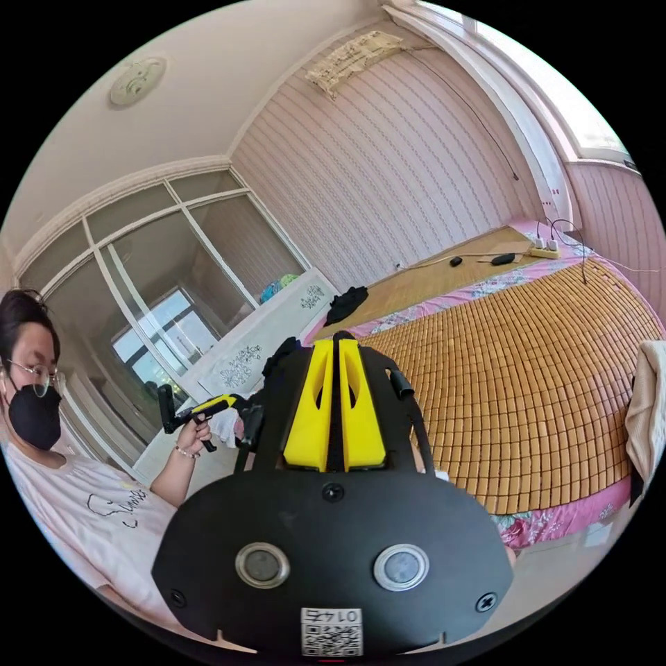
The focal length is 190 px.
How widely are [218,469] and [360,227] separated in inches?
111.50

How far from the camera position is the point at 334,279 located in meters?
2.59

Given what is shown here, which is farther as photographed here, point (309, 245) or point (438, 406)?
point (309, 245)

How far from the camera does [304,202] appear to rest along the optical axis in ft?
6.53

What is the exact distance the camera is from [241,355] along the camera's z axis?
64.11 inches

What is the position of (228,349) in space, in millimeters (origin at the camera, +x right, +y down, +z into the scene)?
(-939, 100, 1591)

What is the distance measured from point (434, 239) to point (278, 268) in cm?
192.3

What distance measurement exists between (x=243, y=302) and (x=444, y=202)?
2316mm

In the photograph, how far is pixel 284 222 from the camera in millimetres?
2248

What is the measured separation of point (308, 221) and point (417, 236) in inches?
51.81

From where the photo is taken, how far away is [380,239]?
6.583ft

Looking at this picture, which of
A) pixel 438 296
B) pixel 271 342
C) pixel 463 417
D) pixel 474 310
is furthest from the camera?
pixel 271 342

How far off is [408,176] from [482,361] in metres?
1.90

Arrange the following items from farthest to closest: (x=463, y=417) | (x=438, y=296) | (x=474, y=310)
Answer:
(x=438, y=296) → (x=474, y=310) → (x=463, y=417)

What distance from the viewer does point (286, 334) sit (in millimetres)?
1972

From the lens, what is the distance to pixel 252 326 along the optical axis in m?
1.79

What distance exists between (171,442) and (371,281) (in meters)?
2.69

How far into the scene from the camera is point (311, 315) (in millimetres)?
2285

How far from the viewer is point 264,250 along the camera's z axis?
227.0 centimetres

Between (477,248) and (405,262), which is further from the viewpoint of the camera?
(405,262)

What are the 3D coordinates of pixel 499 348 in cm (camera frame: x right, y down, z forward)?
(61.5, 3.9, 56.3)

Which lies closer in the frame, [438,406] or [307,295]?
[438,406]

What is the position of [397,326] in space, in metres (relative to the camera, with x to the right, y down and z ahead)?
(0.407, -0.075, 1.202)
